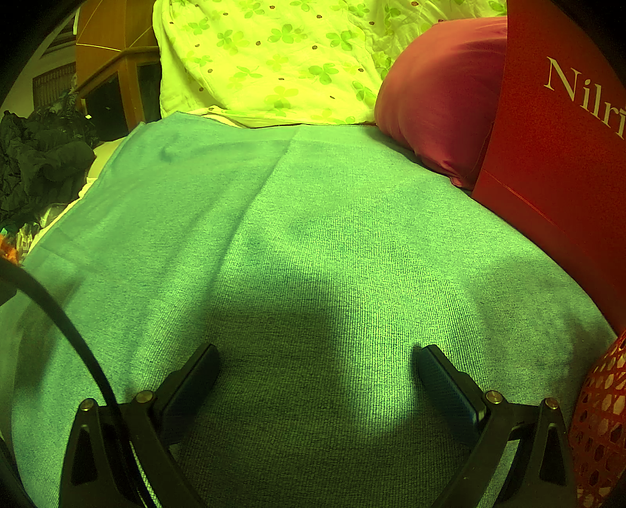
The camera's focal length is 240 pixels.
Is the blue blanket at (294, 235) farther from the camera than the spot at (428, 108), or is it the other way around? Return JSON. {"answer": "spot at (428, 108)"}
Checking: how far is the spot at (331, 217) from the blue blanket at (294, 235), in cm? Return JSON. {"answer_cm": 3.5}
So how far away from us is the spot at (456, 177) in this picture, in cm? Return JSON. {"answer_cm": 23.8}
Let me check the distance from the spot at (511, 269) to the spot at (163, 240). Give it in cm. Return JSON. {"answer_cm": 28.7}
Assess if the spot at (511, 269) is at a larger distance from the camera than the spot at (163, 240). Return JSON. {"answer": false}
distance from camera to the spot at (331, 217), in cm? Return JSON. {"answer_cm": 17.7}
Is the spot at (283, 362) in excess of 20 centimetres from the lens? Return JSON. {"answer": false}
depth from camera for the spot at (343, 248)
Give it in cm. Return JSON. {"answer_cm": 15.4}
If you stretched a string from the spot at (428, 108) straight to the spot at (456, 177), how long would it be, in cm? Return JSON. {"answer_cm": 10.2}
